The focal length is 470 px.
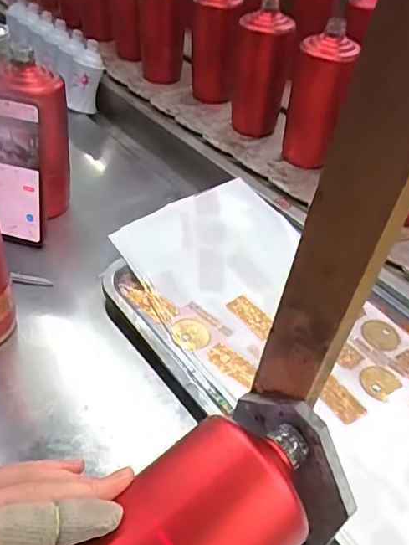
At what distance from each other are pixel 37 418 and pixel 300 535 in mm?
249

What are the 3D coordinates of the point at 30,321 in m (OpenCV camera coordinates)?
(-0.193, 0.054, 0.522)

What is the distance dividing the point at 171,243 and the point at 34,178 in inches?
6.68

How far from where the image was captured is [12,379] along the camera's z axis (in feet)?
1.45

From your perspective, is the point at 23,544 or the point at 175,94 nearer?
the point at 23,544

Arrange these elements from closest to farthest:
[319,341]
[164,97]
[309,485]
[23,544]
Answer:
[23,544], [319,341], [309,485], [164,97]

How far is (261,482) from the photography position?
0.829 feet

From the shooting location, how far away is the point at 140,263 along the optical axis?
1.760ft

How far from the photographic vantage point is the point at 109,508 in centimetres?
23.3

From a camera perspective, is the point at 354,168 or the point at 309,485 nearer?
the point at 354,168

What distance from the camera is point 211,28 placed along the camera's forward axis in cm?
86.5

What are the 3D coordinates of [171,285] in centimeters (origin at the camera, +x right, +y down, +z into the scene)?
(-3.7, 1.5, 53.9)

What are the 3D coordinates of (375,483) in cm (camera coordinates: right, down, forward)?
(13.6, 16.7, 37.6)

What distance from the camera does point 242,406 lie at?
0.33 meters

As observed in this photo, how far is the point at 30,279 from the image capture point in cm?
52.0

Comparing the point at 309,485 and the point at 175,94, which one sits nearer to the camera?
the point at 309,485

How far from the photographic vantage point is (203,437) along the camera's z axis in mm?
268

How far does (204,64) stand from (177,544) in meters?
0.88

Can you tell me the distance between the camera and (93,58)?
847mm

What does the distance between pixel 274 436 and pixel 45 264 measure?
365 mm

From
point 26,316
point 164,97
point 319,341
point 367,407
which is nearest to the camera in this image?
point 319,341

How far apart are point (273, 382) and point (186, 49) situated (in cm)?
89.5

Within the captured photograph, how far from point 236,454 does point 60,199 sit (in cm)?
46.0
